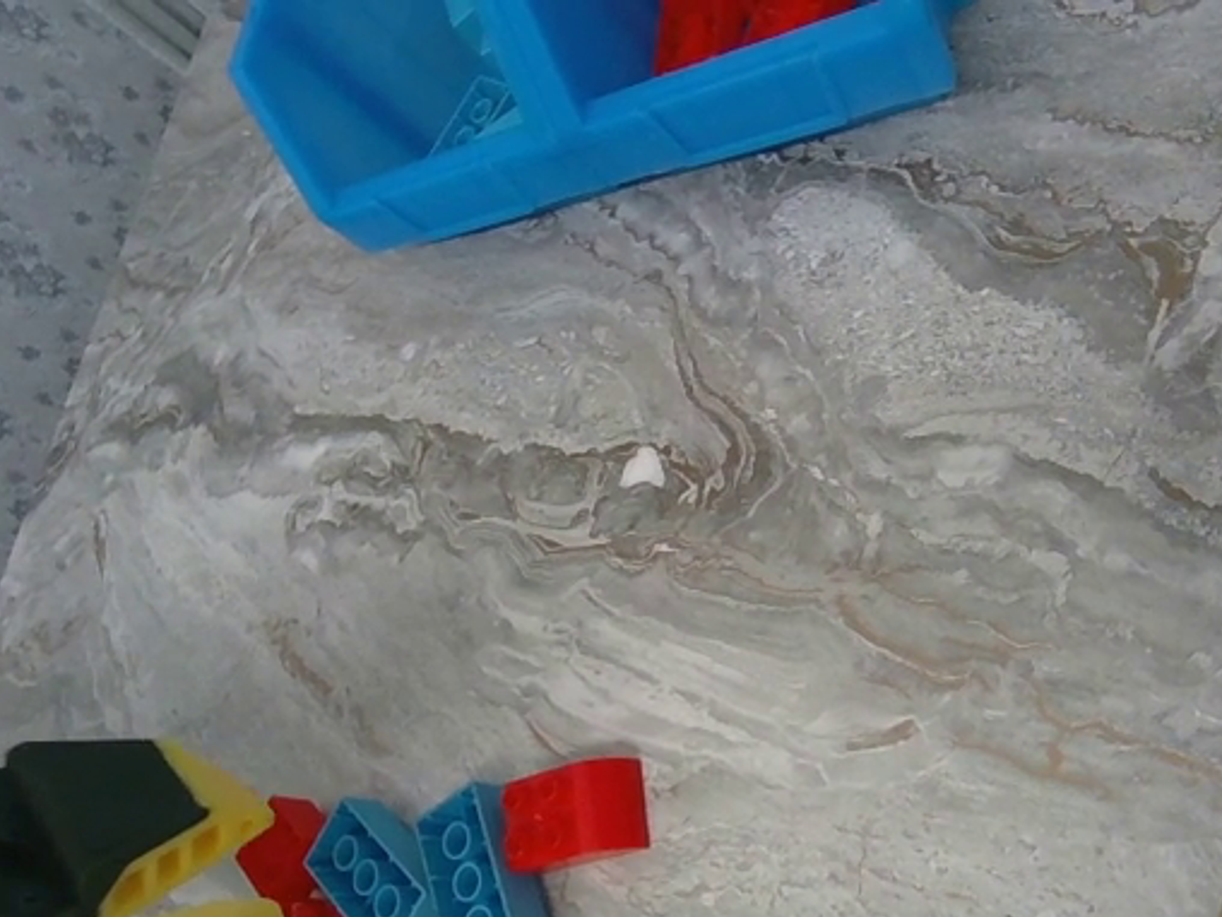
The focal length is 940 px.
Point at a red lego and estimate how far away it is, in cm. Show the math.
Pixel: (578, 812)
Edges: (503, 824), (646, 803)
Apparent size = √((646 − 503)² + (824 − 803)²) = 145 px
Real size ≈ 5.2 cm
Distance = focal length × real size ÷ apparent size = 940 × 5.2 ÷ 145 = 33.7 cm
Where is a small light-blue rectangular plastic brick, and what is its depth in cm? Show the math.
Pixel: (364, 860)
Edges: (342, 912), (417, 851)
Apparent size = √((417 − 342)² + (912 − 851)²) = 97 px
Real size ≈ 3.8 cm
Distance = focal length × real size ÷ apparent size = 940 × 3.8 ÷ 97 = 36.8 cm
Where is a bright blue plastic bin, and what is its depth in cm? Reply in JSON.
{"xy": [422, 119], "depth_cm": 48.8}
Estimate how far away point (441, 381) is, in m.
0.454
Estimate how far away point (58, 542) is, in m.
0.601
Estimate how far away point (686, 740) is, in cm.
32.9
